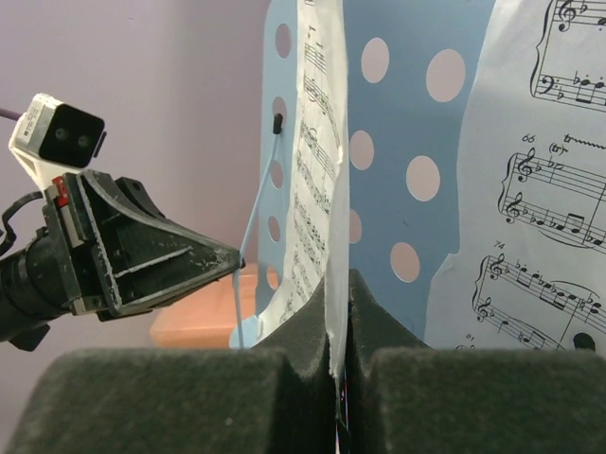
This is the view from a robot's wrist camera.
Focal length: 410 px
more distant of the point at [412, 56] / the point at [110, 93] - The point at [110, 93].
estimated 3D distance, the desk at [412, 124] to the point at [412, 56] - 1.0 inches.
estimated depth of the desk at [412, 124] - 6.5 inches.
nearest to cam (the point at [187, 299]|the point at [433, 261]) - The point at [433, 261].
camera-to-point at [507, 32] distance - 4.7 inches.
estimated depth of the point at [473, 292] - 6.0 inches.
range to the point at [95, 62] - 28.8 inches.
